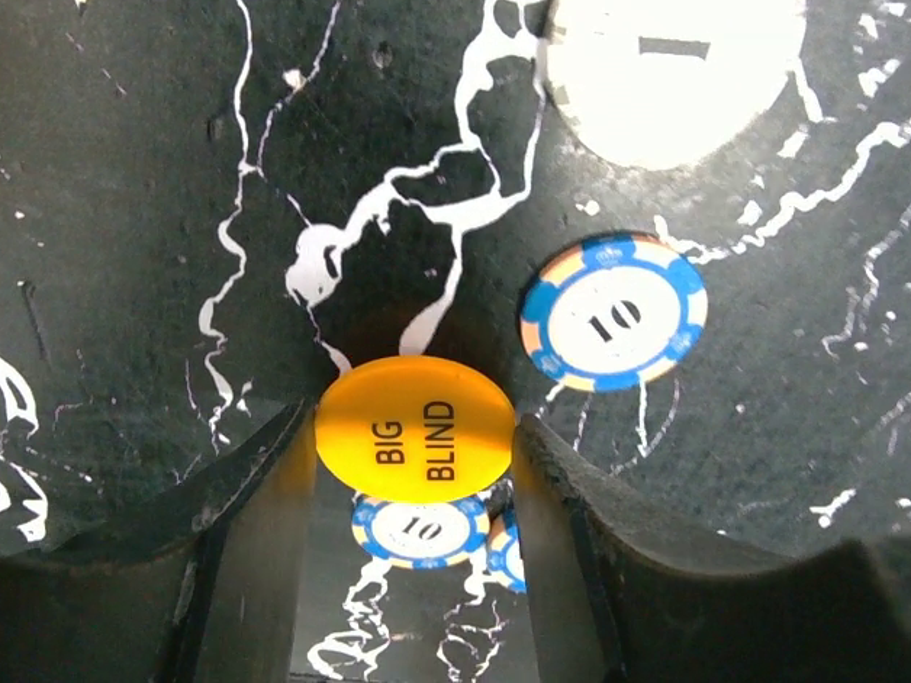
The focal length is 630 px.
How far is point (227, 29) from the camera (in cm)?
10.6
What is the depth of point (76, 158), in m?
0.12
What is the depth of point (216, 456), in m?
0.13
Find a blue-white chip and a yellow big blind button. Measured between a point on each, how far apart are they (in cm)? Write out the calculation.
Blue-white chip: at (615, 302), depth ≈ 13.4 cm
Yellow big blind button: at (414, 418), depth ≈ 14.5 cm
Offset in the image plane ≈ 5.1 cm
Depth offset = 14.5 − 13.4 = 1.1 cm
Straight-line distance = √(offset in the image plane² + depth offset²) = √(5.1² + 1.1²) = 5.2 cm
